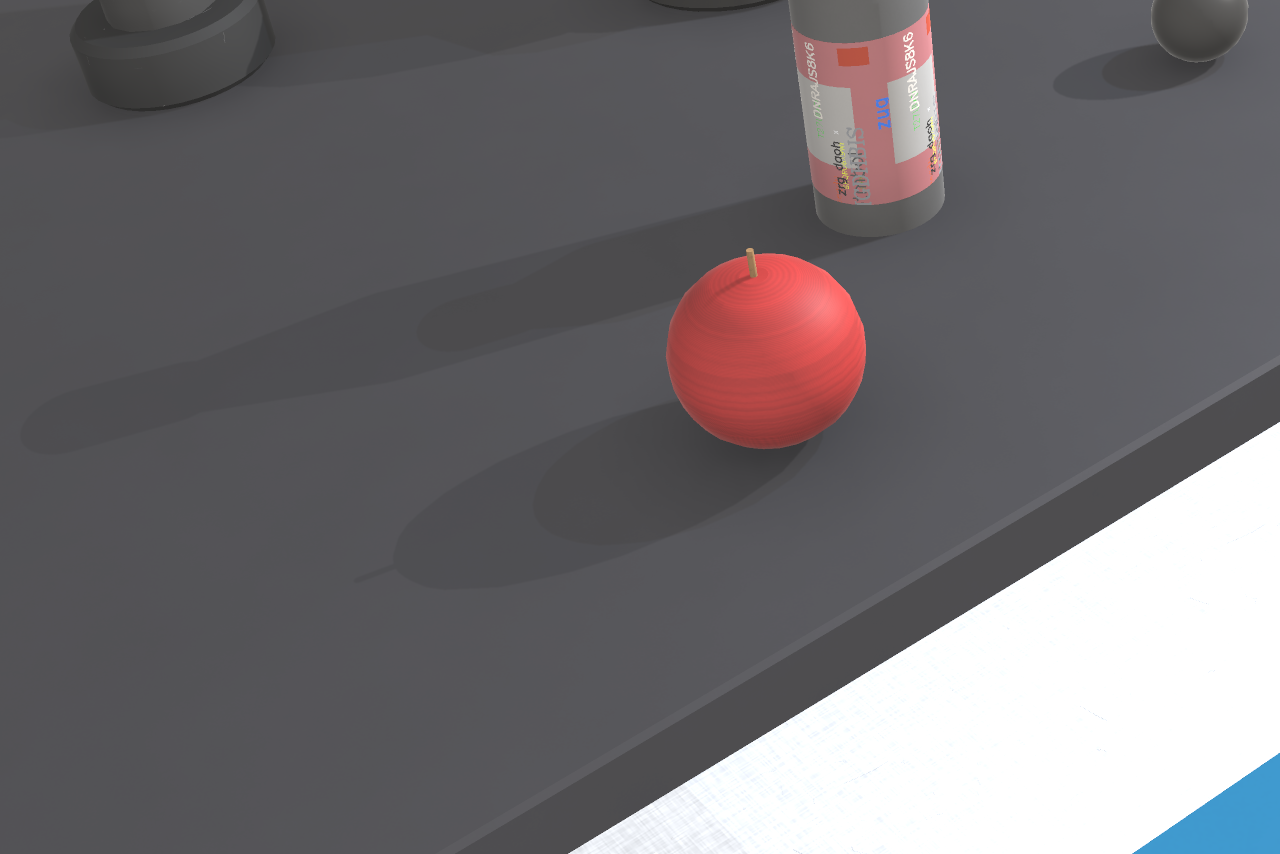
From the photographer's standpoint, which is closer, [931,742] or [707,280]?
[707,280]

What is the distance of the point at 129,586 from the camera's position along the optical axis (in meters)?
0.682

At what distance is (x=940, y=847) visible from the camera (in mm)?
1378

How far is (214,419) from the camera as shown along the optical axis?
753mm

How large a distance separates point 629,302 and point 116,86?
1.116 ft

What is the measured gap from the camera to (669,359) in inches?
26.29

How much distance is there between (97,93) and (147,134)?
0.047m

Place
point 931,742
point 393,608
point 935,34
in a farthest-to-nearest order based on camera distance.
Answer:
point 931,742 → point 935,34 → point 393,608

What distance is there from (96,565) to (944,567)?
297 millimetres

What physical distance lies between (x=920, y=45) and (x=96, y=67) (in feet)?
1.432

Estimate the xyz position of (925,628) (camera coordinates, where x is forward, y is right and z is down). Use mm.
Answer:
(636, 92, 65)

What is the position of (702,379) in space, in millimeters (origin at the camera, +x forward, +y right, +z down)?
(651, 21, -16)

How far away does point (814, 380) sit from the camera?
645 millimetres

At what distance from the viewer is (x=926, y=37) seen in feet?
2.420

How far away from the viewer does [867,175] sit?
0.758 m

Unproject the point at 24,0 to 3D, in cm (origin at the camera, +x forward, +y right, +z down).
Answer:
(110.9, -34.7, -24.1)

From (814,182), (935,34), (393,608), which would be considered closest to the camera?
(393,608)

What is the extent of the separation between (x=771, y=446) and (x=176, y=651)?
0.210m

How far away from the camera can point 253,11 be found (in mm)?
973

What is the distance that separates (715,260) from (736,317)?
5.50 inches

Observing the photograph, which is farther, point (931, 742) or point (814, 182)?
point (931, 742)

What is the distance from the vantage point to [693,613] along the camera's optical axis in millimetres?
624

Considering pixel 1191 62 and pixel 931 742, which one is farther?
pixel 931 742
